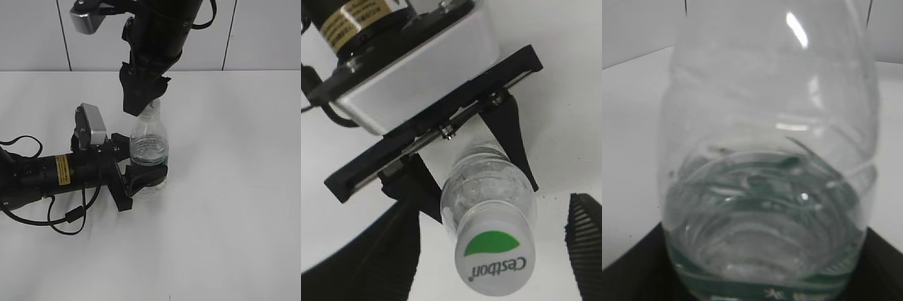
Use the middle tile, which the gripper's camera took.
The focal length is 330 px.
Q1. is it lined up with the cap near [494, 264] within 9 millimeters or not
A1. no

